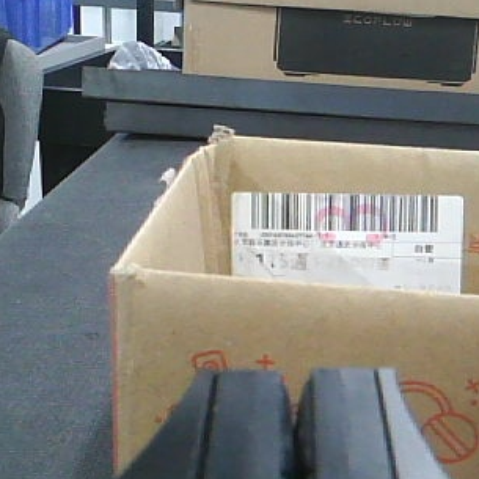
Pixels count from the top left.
The length of the black label at pixel <321, 41> is about 24.9 cm.
The black label at pixel <321, 41> has a width of 8.0 cm.
